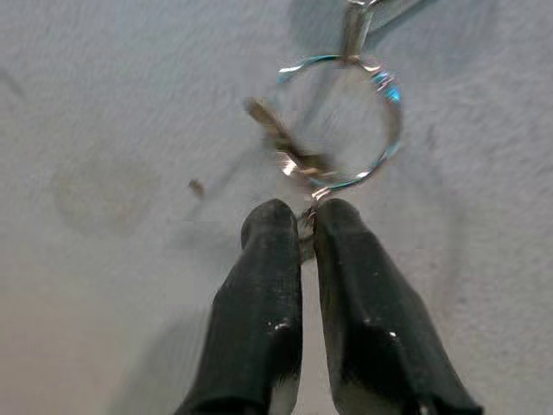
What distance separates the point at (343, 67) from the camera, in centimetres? Its depth is about 11.1 centimetres.
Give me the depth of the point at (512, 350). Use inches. 4.5 inches.
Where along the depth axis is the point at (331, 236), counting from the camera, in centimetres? It's about 9.3 centimetres away.
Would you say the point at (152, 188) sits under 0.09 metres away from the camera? No.
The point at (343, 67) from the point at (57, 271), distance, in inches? Roughly 7.6 inches in a straight line.
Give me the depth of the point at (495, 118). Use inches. That's 3.9 inches.
